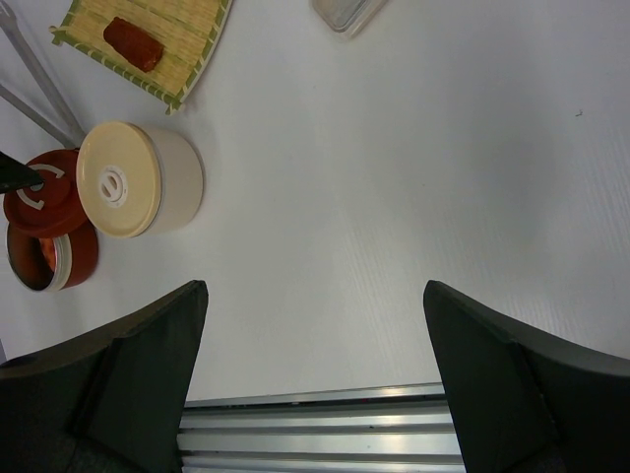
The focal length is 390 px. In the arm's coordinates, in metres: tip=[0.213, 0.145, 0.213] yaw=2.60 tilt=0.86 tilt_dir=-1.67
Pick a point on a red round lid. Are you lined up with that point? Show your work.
Red round lid: pixel (46, 211)
Going straight down, the gripper lands at: (424, 238)
Error right in the image ≈ -0.424 m
Error up in the image ≈ 0.024 m
Image right, in the arm's axes = (cos(yaw), sin(yaw)) = (cos(2.60), sin(2.60)) = (-0.857, 0.516)
Image up, in the arm's axes = (-sin(yaw), cos(yaw)) = (-0.516, -0.857)
Move = error right · image right + error up · image up = -0.424 · (-0.857, 0.516) + 0.024 · (-0.516, -0.857) = (0.351, -0.239) m
New position = tip + move = (0.213, 0.145) + (0.351, -0.239) = (0.564, -0.094) m
Length of the move = √(0.351² + (-0.239)²) = 0.425 m
Lined up (within 0.02 m)? 0.425 ≥ 0.02, so no
